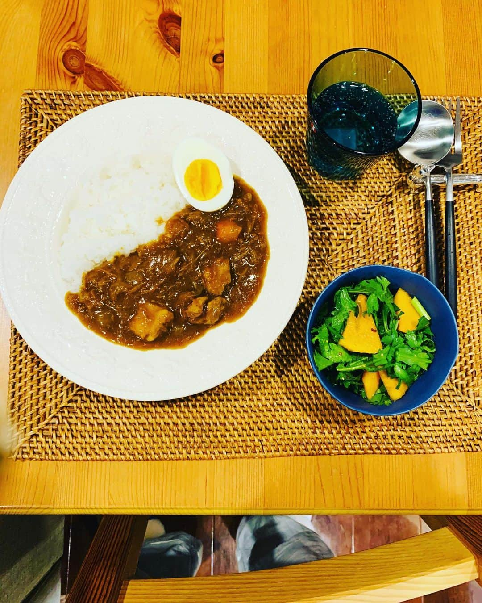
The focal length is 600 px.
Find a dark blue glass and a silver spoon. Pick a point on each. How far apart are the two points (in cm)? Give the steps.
Dark blue glass: at (358, 112), depth ≈ 47.0 cm
Silver spoon: at (427, 157), depth ≈ 49.6 cm
Offset in the image plane ≈ 6.8 cm
Depth offset = 49.6 - 47.0 = 2.6 cm
Distance = √(offset in the image plane² + depth offset²) = √(6.8² + 2.6²) = 7.3 cm
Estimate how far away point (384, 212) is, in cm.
50.6
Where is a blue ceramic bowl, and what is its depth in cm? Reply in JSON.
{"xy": [437, 327], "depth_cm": 45.4}
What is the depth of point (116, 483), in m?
0.479
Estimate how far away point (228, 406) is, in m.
0.487
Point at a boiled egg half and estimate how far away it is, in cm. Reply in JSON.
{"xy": [202, 174], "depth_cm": 48.6}
